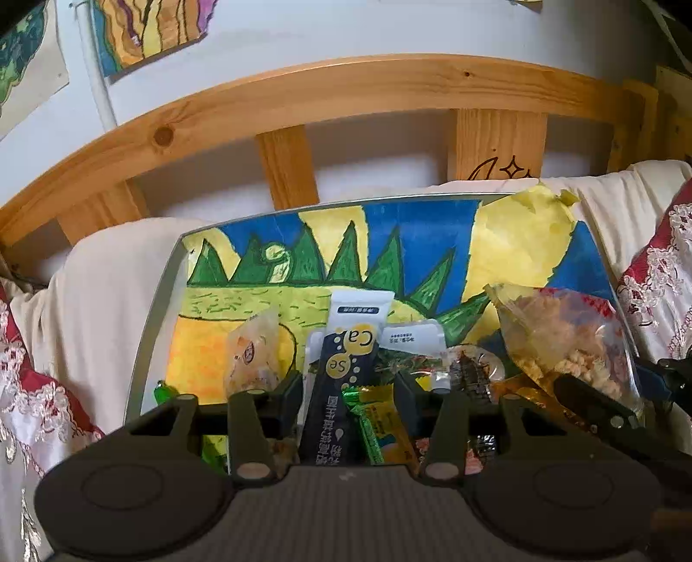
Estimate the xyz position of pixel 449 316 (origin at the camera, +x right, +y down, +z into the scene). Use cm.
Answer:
(7.2, 1.1, 22.0)

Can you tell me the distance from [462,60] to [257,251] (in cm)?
25.7

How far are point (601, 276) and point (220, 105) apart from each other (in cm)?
33.0

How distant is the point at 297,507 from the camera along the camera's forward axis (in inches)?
1.84

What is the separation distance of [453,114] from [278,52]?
0.611 feet

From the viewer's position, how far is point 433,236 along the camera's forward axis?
0.252m

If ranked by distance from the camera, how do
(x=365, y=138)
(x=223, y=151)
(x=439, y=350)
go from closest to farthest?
(x=439, y=350), (x=223, y=151), (x=365, y=138)

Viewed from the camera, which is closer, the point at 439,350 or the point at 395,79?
the point at 439,350

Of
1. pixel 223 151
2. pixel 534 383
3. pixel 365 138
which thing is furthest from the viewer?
pixel 365 138

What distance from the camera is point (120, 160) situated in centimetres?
22.9

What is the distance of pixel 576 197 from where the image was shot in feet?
0.662

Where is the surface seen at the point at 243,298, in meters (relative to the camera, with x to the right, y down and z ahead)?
(-0.087, -0.002, 0.256)

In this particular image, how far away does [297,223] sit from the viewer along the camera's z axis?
0.866 feet

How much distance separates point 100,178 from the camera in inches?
9.20

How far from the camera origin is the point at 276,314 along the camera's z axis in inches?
8.76

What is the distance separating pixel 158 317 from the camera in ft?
0.772

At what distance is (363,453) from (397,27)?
37.6 cm

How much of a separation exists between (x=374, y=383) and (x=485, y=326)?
0.091m

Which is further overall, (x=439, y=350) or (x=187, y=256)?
(x=187, y=256)

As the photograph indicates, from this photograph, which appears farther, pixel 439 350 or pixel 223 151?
pixel 223 151

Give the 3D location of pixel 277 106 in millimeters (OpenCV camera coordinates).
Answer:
(-60, -164, 231)

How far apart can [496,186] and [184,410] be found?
31.0cm

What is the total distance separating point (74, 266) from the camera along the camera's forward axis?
23.3cm
